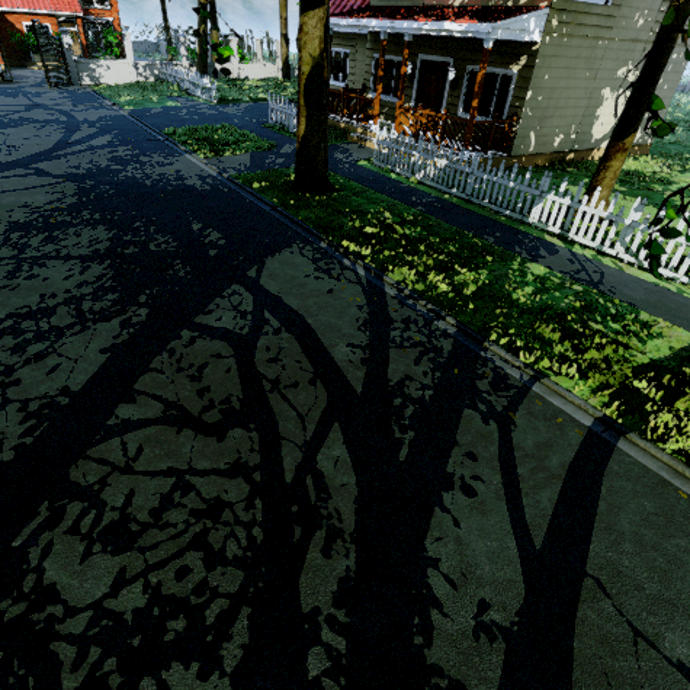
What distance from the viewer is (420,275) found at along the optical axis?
8.23 m

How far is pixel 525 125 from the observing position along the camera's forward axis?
1476 cm

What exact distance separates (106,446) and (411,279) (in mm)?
5550

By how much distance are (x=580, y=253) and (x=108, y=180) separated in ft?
36.6

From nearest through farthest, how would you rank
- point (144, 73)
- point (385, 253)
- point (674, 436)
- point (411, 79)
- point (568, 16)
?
1. point (674, 436)
2. point (385, 253)
3. point (568, 16)
4. point (411, 79)
5. point (144, 73)

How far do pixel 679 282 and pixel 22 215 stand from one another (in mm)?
12571

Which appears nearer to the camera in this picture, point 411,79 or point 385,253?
point 385,253

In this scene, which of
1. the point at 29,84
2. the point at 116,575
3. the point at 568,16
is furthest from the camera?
the point at 29,84

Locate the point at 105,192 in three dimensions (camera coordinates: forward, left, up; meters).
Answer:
(11.14, 5.68, 3.54)

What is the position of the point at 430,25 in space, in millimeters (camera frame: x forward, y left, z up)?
(13944, -2335, 8771)

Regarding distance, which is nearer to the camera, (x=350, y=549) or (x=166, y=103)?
(x=350, y=549)

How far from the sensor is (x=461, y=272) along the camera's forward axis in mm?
8388

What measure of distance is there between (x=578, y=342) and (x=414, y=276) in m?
2.85

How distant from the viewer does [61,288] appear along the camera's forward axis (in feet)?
23.0

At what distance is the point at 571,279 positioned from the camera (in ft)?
27.7

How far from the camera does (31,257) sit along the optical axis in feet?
25.7

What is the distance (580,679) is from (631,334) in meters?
5.28

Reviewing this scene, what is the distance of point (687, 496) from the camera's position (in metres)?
4.50

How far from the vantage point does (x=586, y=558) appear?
12.4 ft

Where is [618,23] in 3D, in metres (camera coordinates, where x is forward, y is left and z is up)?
(14.87, -7.92, 9.24)

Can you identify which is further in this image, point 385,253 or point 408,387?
point 385,253

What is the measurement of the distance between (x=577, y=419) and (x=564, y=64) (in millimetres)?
13152

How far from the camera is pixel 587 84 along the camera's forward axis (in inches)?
607
